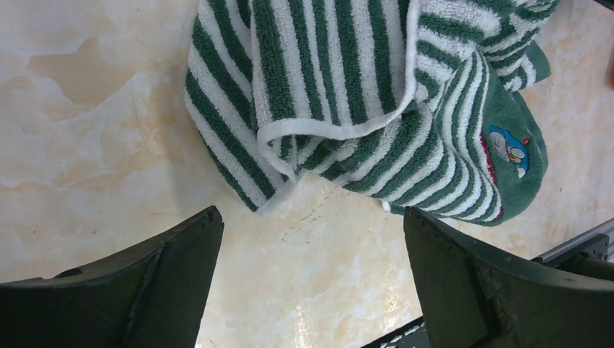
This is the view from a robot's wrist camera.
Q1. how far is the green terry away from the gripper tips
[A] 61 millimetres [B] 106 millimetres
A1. [A]

